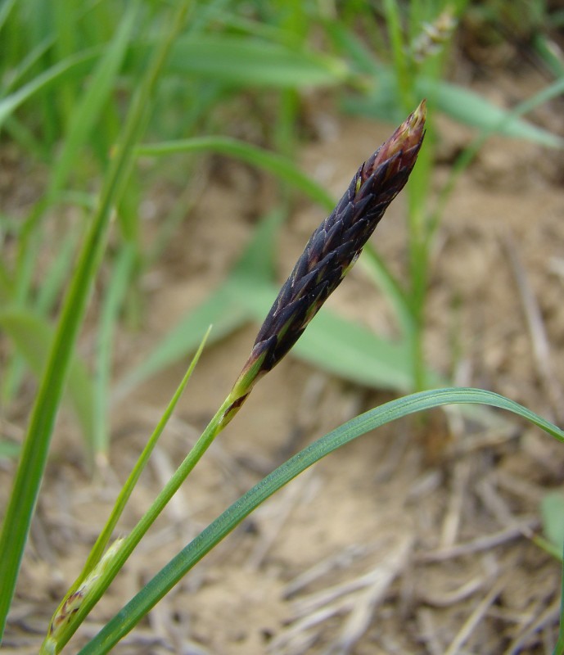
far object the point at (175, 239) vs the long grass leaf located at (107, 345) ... The point at (175, 239).
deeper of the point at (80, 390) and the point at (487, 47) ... The point at (487, 47).
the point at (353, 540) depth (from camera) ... 10.8 cm.
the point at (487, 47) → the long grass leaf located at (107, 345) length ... 7.6 cm.
